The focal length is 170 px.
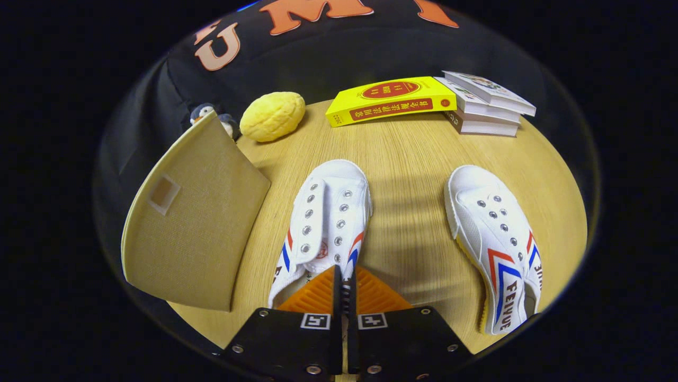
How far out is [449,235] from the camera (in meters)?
0.147

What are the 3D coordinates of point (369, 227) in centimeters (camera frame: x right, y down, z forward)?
(2.7, 3.6, 17.7)

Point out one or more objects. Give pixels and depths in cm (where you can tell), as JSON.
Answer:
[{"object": "small penguin toy", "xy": [204, 112]}, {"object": "beige fabric storage box", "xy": [196, 223], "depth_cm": 13.2}, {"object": "yellow book", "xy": [392, 101], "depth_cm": 24.5}, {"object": "yellow plush toy", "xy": [272, 115], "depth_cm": 30.5}]

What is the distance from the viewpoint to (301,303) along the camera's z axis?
0.087m

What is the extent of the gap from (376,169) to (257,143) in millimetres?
343

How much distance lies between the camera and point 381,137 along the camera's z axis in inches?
10.54

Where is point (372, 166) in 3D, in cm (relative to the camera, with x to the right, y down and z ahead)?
(3.8, -4.9, 23.0)

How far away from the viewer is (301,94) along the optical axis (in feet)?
1.638

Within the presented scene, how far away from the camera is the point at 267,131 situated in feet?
1.079

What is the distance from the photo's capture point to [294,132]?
14.43 inches

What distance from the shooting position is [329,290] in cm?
10.4

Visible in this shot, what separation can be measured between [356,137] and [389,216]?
0.179m

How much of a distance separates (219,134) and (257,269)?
193mm

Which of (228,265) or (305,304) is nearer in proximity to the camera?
(305,304)

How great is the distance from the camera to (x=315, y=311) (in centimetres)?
8.0

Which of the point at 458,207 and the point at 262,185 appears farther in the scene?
the point at 262,185

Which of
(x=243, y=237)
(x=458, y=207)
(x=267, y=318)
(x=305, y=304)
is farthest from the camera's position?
(x=243, y=237)

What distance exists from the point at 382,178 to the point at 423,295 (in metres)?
0.160
